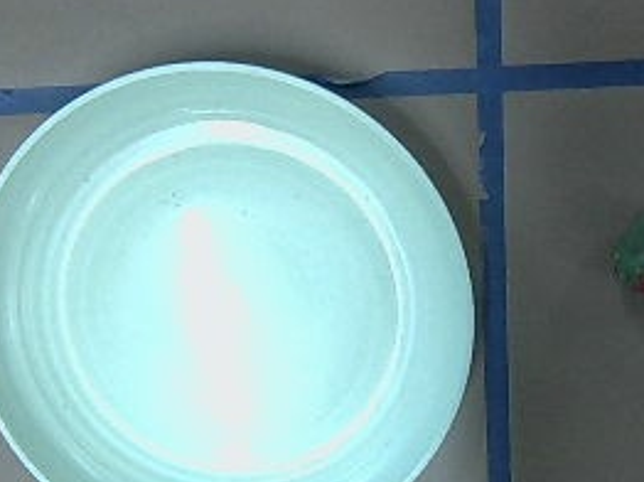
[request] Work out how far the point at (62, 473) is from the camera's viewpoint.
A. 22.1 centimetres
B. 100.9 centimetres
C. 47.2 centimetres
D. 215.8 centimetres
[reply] C
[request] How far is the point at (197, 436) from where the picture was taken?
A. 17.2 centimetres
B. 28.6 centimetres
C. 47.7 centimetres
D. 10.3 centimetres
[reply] C
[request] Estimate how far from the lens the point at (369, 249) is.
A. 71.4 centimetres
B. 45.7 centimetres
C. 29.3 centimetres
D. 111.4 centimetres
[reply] B
